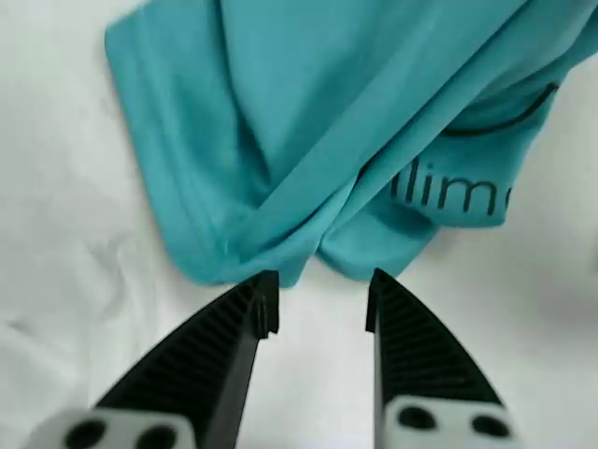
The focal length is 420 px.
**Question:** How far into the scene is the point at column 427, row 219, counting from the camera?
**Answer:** ~19.0 centimetres

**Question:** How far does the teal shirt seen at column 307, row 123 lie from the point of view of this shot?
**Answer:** ~18.1 centimetres

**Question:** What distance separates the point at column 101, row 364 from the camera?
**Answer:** ~20.3 centimetres

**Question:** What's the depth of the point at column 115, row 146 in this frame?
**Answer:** ~19.3 centimetres

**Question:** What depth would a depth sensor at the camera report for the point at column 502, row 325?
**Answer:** ~19.7 centimetres

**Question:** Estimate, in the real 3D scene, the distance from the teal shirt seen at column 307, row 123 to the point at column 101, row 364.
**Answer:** ~14.9 centimetres

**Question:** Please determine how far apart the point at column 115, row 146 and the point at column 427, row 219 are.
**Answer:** ~14.6 centimetres

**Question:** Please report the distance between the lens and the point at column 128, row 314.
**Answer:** ~20.0 centimetres

